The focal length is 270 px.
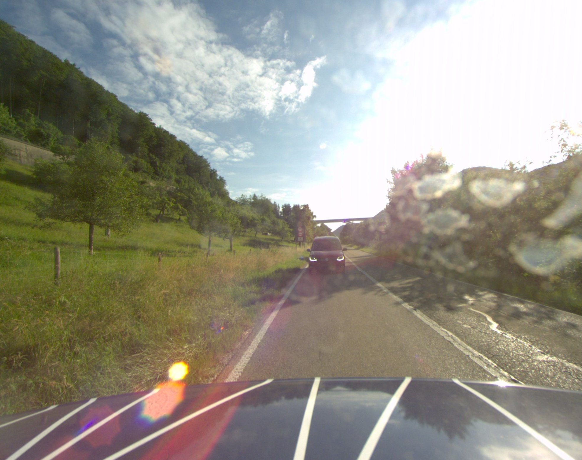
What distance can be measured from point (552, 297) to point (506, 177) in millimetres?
9650

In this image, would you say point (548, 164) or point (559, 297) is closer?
point (559, 297)

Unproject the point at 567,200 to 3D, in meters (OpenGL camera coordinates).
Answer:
(11.47, 1.21, -10.00)

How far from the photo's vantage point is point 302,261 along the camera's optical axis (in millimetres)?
20337

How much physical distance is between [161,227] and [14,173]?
33.3 m

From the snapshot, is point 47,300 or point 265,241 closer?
point 47,300

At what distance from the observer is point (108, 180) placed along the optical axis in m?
13.0

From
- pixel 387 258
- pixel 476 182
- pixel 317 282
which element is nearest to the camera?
pixel 317 282

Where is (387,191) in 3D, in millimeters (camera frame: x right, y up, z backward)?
(7994, 3126, -21435)

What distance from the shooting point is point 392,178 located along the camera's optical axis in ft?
66.4

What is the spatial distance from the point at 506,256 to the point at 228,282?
12688 mm

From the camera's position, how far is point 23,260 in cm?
864

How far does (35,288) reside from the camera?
19.4 ft

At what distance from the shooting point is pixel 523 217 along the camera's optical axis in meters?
11.5

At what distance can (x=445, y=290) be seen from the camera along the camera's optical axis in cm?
804

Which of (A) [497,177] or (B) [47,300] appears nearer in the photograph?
(B) [47,300]

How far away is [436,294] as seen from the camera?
746cm

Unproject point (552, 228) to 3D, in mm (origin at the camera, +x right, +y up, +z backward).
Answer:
(11491, 61, -10619)

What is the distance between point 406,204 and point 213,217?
14270 millimetres

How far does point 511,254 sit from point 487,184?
4406 millimetres

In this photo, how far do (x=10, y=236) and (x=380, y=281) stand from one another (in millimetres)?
17132

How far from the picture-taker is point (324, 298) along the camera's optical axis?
7733 millimetres

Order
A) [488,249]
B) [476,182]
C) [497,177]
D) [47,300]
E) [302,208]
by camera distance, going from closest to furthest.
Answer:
[47,300], [488,249], [476,182], [497,177], [302,208]
